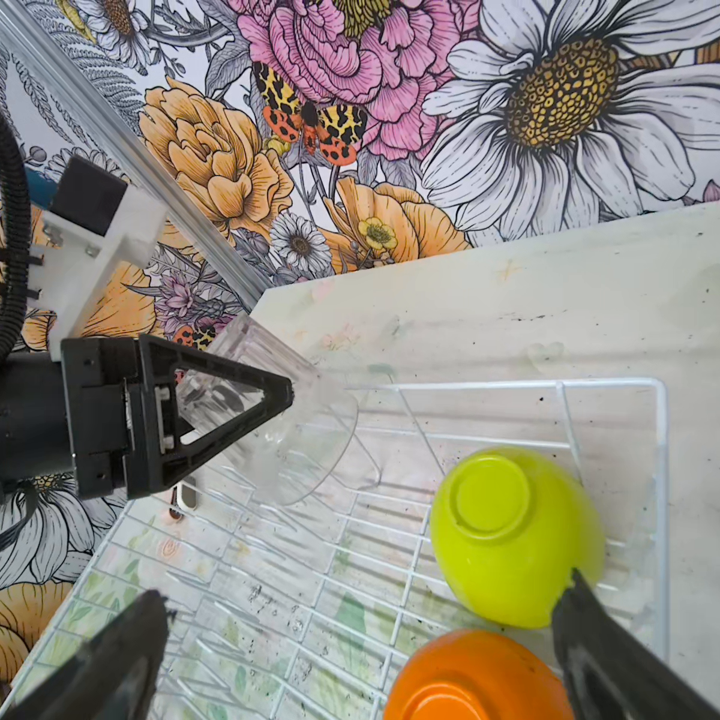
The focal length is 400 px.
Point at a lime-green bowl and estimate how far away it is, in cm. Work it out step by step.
Pixel: (516, 528)
Opposite edges: (452, 589), (575, 480)
Size in pixels = sqrt((575 - 452)^2 + (589 - 480)^2) = 164 px
True size ≈ 10.0 cm
Distance from the camera = focal length * true size / size in pixels = 400 * 10.0 / 164 = 24.4 cm
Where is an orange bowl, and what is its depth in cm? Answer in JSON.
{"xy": [473, 676], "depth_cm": 20.7}
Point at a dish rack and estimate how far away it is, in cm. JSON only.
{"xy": [308, 593], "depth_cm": 37.7}
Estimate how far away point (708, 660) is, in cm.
21.7
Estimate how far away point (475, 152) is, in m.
0.459
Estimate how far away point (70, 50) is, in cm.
59.1
